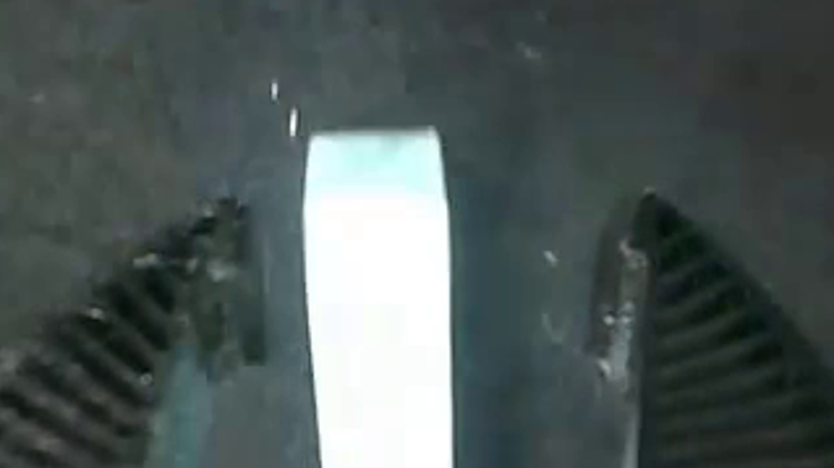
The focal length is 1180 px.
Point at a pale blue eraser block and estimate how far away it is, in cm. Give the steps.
Location: (380, 354)
Edge pixels: (311, 367), (452, 364)
Apparent size = √((452 - 311)² + (367 - 364)²) = 141 px
True size ≈ 1.7 cm
Distance from the camera = focal length × true size / apparent size = 1180 × 1.7 / 141 = 14.2 cm
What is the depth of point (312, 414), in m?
0.17
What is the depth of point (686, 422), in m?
0.10
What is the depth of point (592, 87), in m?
0.15
